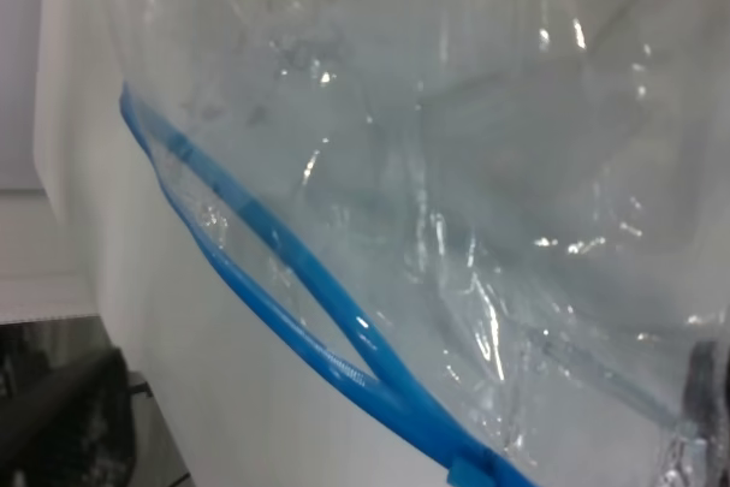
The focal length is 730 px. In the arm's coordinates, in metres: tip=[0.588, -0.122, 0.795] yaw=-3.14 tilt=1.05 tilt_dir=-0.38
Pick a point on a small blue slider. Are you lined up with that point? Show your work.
Small blue slider: at (469, 477)
Where the gripper would land if it went straight down: (656, 339)
Gap right in the image ≈ -0.012 m
Gap up in the image ≈ -0.026 m
Image right, in the arm's axes = (cos(yaw), sin(yaw)) = (cos(-3.14), sin(-3.14)) = (-1.000, -0.002)
Image up, in the arm's axes = (-sin(yaw), cos(yaw)) = (0.002, -1.000)
Move = gap right × image right + gap up × image up = -0.012 × (-1.000, -0.002) + (-0.026) × (0.002, -1.000) = (0.012, 0.026) m
Target = tip + move = (0.588, -0.122) + (0.012, 0.026) = (0.600, -0.096) m
Length of the move = √(0.012² + 0.026²) = 0.029 m
Lined up (within 0.02 m)? 0.029 ≥ 0.02, so no
